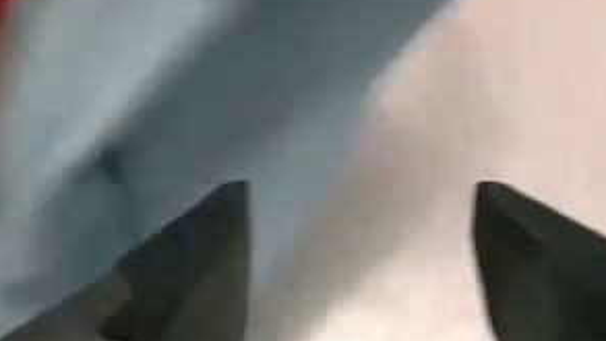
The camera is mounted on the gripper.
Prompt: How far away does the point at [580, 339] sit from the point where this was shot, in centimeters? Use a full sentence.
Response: The z-distance from the camera to the point at [580, 339] is 7.5 cm.

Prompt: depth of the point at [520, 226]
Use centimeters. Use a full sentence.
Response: The estimated depth of the point at [520, 226] from the camera is 8.8 cm.

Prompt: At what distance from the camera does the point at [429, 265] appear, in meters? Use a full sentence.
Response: The camera is separated from the point at [429, 265] by 0.418 m.

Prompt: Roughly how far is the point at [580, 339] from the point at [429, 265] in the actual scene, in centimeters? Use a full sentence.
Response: The direct distance between the point at [580, 339] and the point at [429, 265] works out to 34.9 cm.

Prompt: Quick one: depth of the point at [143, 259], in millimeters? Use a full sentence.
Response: In camera coordinates, the point at [143, 259] has a depth of 79 mm.

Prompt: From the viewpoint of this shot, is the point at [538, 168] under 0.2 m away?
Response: no

